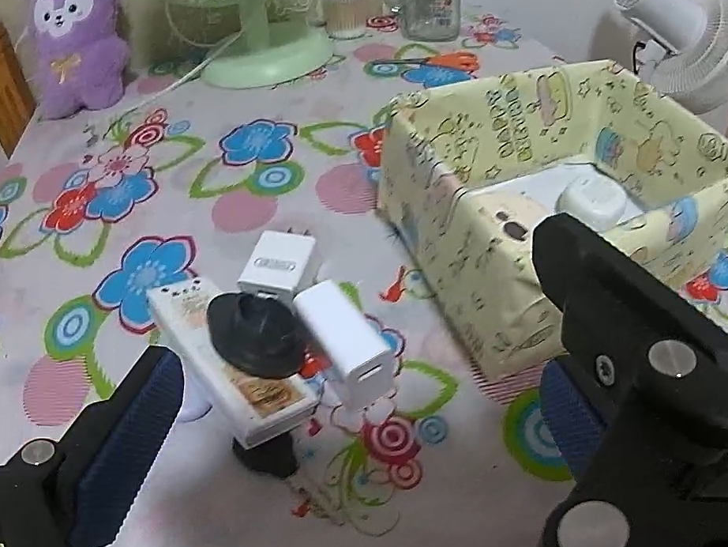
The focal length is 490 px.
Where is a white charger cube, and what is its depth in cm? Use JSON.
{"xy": [354, 349], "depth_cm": 22.6}
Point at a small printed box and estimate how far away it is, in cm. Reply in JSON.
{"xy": [460, 139], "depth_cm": 31.9}
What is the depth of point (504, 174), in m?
0.348
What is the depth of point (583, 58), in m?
0.864
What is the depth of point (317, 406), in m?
0.251
